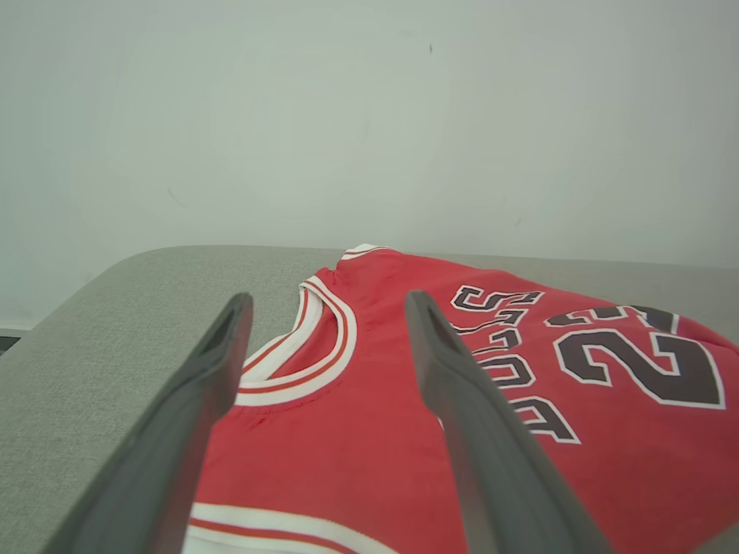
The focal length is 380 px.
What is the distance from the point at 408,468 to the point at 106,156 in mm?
641

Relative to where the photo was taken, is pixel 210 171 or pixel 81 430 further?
pixel 210 171

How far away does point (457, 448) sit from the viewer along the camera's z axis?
0.257 feet

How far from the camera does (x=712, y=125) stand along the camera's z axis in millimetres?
611

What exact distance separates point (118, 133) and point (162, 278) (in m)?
0.314

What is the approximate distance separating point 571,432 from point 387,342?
128mm

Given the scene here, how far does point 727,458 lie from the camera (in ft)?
0.636

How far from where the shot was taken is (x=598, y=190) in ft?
2.103

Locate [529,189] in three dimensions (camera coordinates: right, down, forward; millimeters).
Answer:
(251, -139, 632)

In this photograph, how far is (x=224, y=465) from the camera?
197mm

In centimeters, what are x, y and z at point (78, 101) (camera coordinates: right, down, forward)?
(-44.2, -27.1, 51.9)

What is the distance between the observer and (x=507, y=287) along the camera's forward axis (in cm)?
32.9

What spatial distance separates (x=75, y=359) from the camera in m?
0.268

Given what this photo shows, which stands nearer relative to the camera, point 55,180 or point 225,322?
point 225,322

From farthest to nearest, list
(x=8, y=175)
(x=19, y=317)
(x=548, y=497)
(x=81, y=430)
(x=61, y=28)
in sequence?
(x=19, y=317) > (x=8, y=175) > (x=61, y=28) > (x=81, y=430) > (x=548, y=497)

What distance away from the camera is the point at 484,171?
614 millimetres

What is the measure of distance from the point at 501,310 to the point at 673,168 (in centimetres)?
53.5

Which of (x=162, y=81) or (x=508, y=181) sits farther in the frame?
(x=508, y=181)

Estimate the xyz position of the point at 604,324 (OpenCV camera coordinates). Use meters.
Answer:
(0.146, 0.030, 0.249)

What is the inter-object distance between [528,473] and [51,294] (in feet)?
2.845

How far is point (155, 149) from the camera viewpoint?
1.828 feet

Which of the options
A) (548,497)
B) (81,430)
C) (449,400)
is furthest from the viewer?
(81,430)

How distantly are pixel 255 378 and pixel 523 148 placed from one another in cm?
54.4
